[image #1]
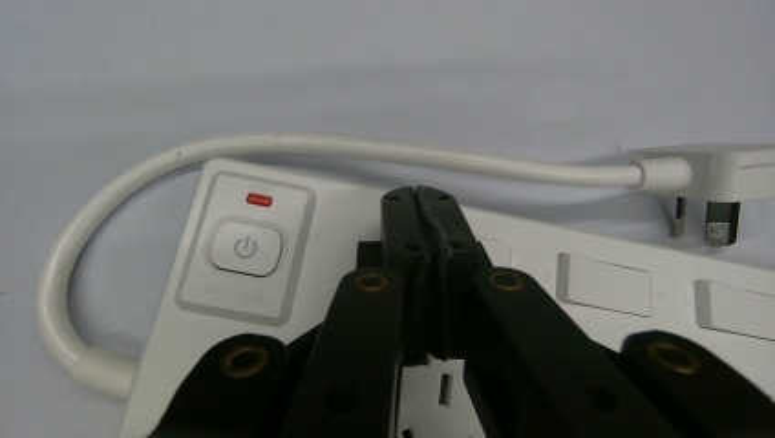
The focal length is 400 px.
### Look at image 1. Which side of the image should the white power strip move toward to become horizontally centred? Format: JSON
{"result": "left"}

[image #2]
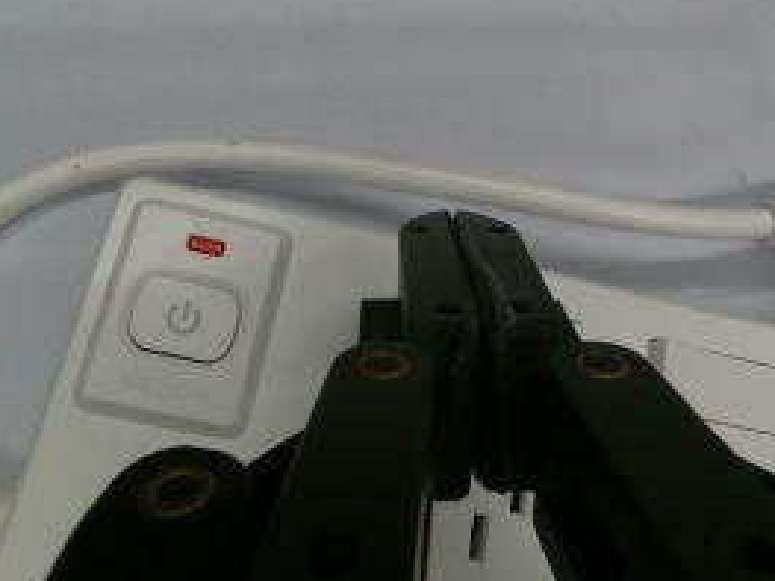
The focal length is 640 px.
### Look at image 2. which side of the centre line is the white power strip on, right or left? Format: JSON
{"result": "left"}

